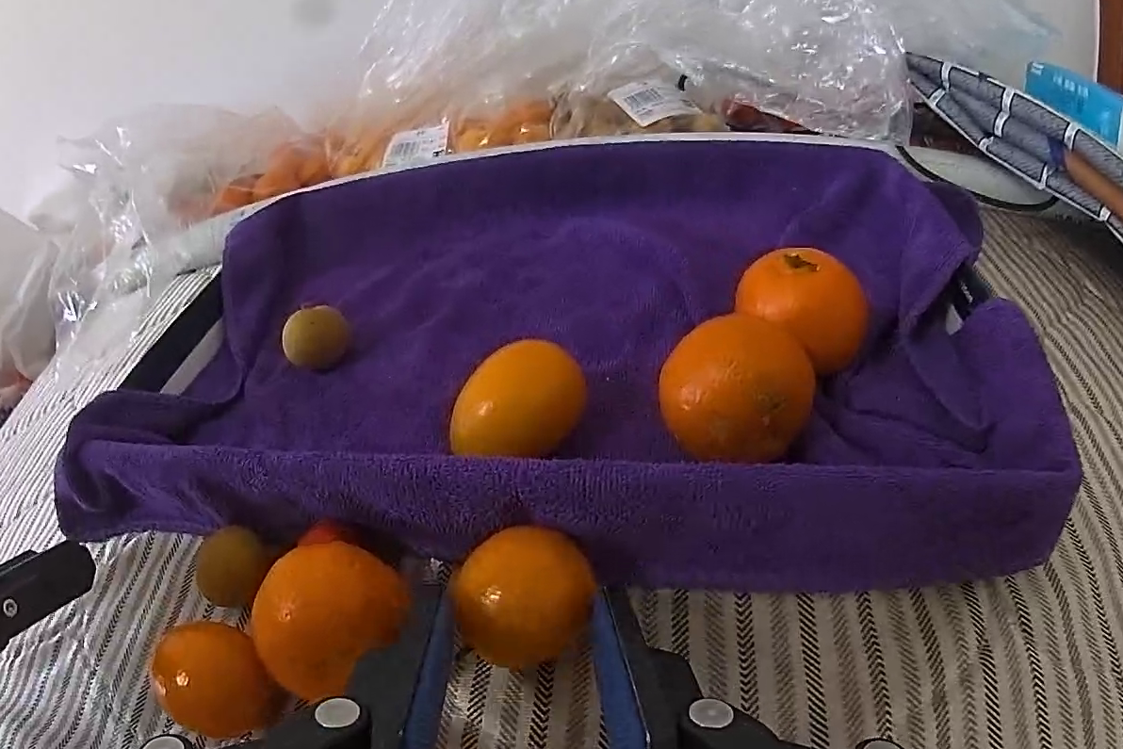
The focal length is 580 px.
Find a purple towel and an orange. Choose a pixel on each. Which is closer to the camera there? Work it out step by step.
Purple towel: at (604, 268), depth ≈ 22.9 cm
Orange: at (524, 594), depth ≈ 11.6 cm
Comparison: 11.6 < 22.9
Answer: orange
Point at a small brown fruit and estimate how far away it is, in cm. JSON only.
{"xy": [314, 335], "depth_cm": 21.5}
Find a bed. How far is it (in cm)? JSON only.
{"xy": [934, 710], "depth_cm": 9.8}
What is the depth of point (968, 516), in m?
0.098
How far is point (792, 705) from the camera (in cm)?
11.1
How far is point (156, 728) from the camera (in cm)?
13.7
